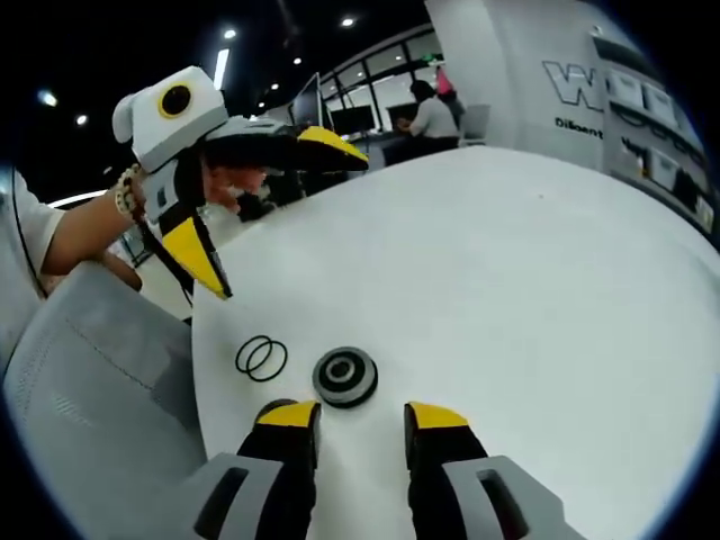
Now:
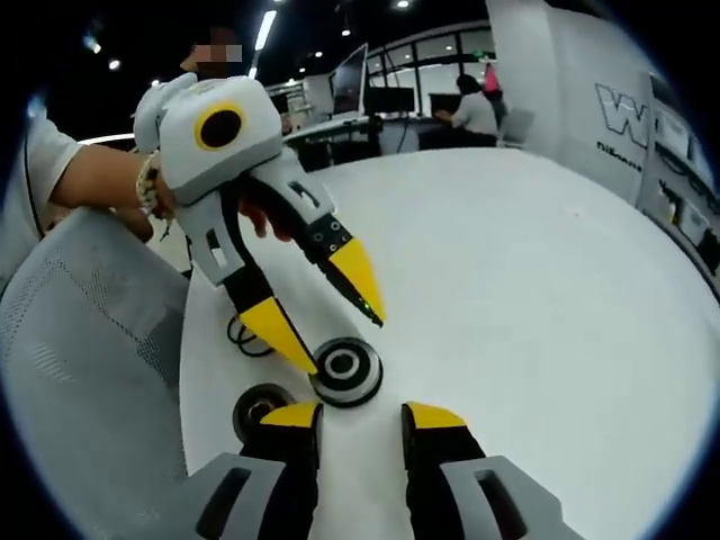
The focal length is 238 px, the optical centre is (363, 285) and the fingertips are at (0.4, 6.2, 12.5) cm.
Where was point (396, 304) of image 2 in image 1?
[385, 311]
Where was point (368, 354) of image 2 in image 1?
[363, 360]
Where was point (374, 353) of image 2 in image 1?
[368, 358]
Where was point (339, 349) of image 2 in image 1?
[337, 357]
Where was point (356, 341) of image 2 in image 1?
[352, 349]
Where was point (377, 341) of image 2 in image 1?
[370, 347]
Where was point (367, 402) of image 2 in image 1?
[364, 402]
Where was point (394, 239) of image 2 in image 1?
[371, 253]
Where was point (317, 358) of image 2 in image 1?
[319, 368]
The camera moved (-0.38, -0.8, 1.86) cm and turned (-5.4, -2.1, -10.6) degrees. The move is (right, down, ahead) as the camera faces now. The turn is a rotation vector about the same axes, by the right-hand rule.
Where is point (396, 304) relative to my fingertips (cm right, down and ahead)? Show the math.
Same point in image 1: (385, 311)
Lens distortion: small
Without the rotation = (385, 311) rotated by (5.4, 2.1, 10.6) degrees = (391, 293)
Shift in y = 293 - 304 = -11 px
Pixels from centre = 293 - 285 = 8 px
Depth = (focal length * move down - pixels from centre * move ahead) / shift = (238 * (-0.8) - 8 * 1.86) / (-11) = (-190.4 - 14.88) / (-11) = -205.28 / (-11) = 18.7 cm
Right of the camera = (x - centre x) * depth / focal length = (396 - 363) * 18.7 / 238 = 2.6 cm
Down from the camera = (y - centre y) * depth / focal length = (304 - 285) * 18.7 / 238 = 1.5 cm
Offset = (right, down, depth) - fingertips = (2.6, 1.5, 18.7) - (0.4, 6.2, 12.5) = (2.2, -4.7, 6.2) cm
Would the fingertips close on that exact spot? no
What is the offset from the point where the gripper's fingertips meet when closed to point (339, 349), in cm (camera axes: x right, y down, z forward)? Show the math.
Same point in image 1: (337, 357)
Lens distortion: small
Without the rotation = (337, 357) rotated by (5.4, 2.1, 10.6) degrees = (336, 328)
Shift in y = 328 - 349 = -21 px
Pixels from centre = 328 - 285 = 43 px
Depth = (focal length * move down - pixels from centre * move ahead) / shift = (238 * (-0.8) - 43 * 1.86) / (-21) = (-190.4 - 79.98) / (-21) = -270.38 / (-21) = 12.9 cm
Right of the camera = (x - centre x) * depth / focal length = (339 - 363) * 12.9 / 238 = -1.3 cm
Down from the camera = (y - centre y) * depth / focal length = (349 - 285) * 12.9 / 238 = 3.5 cm
Offset = (right, down, depth) - fingertips = (-1.3, 3.5, 12.9) - (0.4, 6.2, 12.5) = (-1.7, -2.7, 0.4) cm
Would the fingertips close on that exact spot? no
